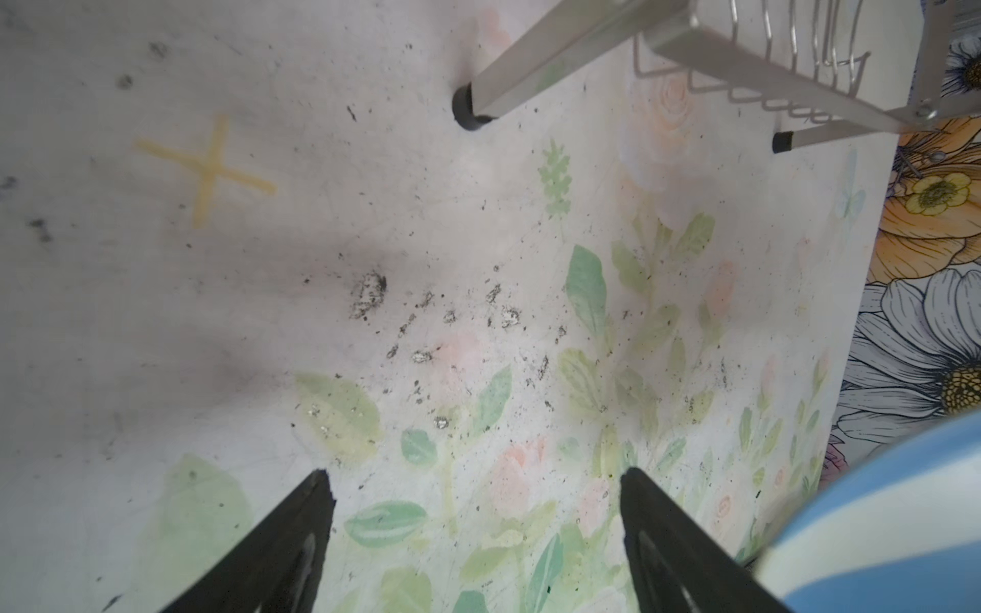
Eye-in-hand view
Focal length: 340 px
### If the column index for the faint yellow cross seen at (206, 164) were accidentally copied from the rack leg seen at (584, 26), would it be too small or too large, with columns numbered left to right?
Too large.

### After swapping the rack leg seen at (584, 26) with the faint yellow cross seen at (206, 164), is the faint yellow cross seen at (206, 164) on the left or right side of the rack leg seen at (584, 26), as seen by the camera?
Right.

